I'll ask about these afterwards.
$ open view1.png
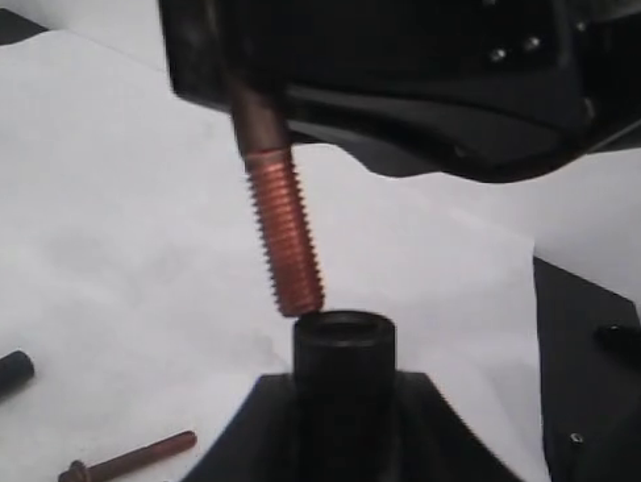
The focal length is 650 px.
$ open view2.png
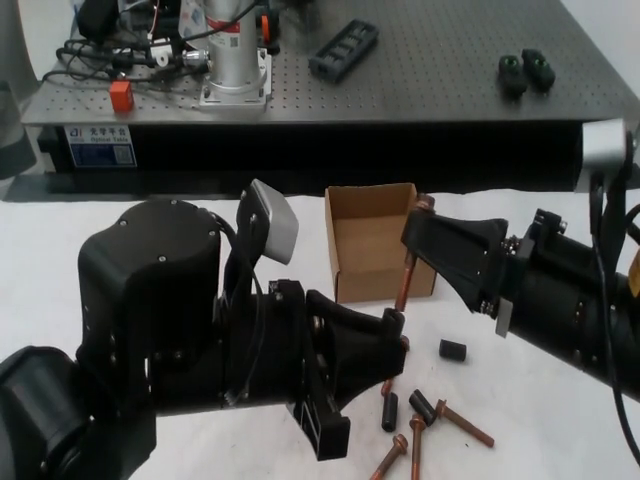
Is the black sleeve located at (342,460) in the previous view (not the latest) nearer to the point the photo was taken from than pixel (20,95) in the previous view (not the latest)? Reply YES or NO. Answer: YES.
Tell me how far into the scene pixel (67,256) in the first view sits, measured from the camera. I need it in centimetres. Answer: 44.2 centimetres.
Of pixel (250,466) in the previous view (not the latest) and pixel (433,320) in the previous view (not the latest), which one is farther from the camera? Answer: Pixel (433,320) in the previous view (not the latest).
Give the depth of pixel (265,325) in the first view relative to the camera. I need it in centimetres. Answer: 45.0 centimetres.
